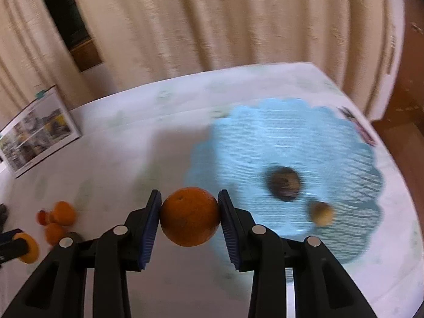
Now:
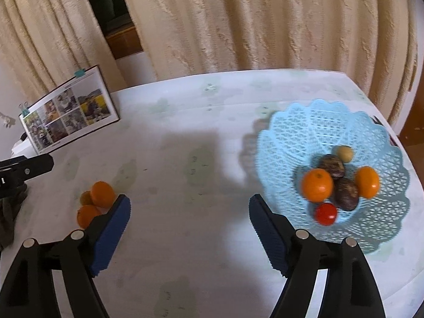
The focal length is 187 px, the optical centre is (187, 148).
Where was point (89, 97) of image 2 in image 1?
[51, 117]
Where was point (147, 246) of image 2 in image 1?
hidden
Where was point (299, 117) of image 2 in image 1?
[247, 121]
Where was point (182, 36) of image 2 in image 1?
[141, 42]
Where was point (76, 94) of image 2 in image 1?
[39, 116]
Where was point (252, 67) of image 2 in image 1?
[213, 66]
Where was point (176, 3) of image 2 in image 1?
[132, 9]
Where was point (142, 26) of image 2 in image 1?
[100, 37]
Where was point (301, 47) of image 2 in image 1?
[265, 40]
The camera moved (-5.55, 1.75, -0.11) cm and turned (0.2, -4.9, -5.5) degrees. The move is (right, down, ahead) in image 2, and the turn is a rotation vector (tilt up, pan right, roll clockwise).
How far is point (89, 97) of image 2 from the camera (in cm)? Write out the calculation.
Match in image 1: (51, 117)
Lens distortion: too large to triangulate
Depth: about 38.0 cm
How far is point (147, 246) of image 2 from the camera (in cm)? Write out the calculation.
Match in image 1: hidden, so can't triangulate
Depth: about 19.9 cm
